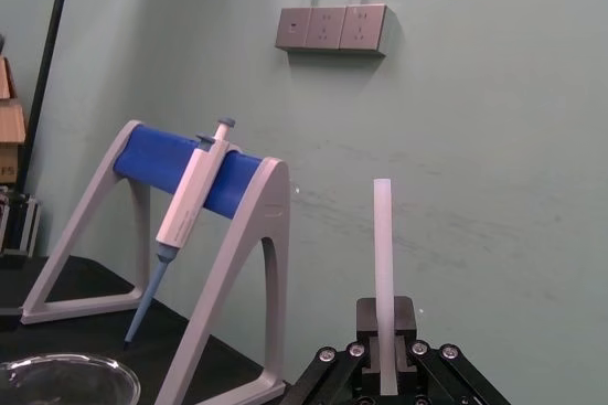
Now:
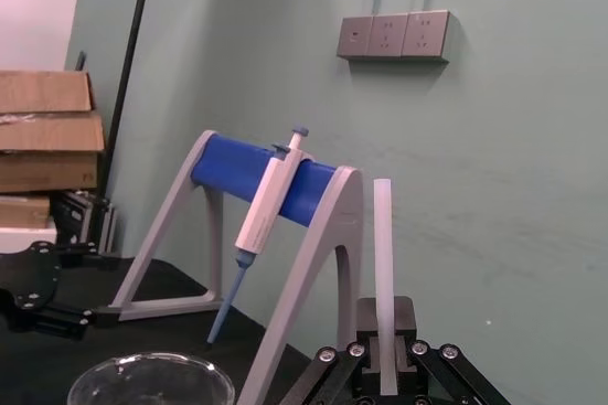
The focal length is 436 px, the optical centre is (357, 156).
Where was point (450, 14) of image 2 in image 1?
[387, 8]
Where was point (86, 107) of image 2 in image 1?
[4, 95]
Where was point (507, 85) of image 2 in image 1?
[440, 80]
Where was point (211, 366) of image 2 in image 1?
[115, 364]
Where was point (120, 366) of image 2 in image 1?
[13, 371]
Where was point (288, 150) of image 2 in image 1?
[213, 141]
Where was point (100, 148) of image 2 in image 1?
[21, 139]
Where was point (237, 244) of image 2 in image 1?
[158, 238]
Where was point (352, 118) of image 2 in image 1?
[291, 110]
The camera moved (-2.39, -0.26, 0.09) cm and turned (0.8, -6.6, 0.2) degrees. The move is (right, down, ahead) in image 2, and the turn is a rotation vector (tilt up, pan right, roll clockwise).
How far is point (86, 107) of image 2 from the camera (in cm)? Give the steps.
Match in image 1: (4, 95)
Lens distortion: small
Without the rotation = (4, 95) rotated by (-0.8, 6.6, -0.2) degrees = (81, 107)
Disparity in x = 81 - 86 = -5 px, too small to triangulate
Depth by eye: about 162.8 cm
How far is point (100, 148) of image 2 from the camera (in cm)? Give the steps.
Match in image 1: (21, 139)
Lens distortion: small
Without the rotation = (21, 139) rotated by (-0.8, 6.6, -0.2) degrees = (95, 147)
Disparity in x = 95 - 100 = -5 px, too small to triangulate
Depth by eye: about 164.2 cm
